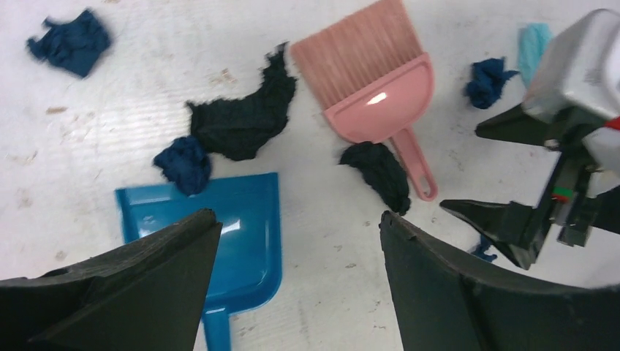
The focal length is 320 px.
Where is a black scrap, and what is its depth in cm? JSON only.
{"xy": [235, 124], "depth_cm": 23.9}
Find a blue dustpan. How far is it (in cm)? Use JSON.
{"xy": [242, 197], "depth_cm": 27.4}
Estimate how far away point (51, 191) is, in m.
0.23
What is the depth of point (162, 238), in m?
0.10
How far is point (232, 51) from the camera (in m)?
0.26
